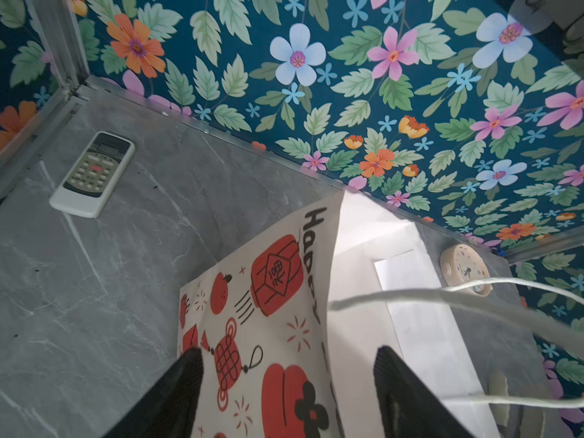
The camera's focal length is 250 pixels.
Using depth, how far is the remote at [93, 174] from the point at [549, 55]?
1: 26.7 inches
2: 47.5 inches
1
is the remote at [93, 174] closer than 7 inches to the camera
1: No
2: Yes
1
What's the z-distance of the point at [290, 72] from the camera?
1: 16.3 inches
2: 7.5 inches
1
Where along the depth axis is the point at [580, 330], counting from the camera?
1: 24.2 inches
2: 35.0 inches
1
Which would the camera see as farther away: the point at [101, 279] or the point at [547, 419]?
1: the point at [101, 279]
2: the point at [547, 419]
2
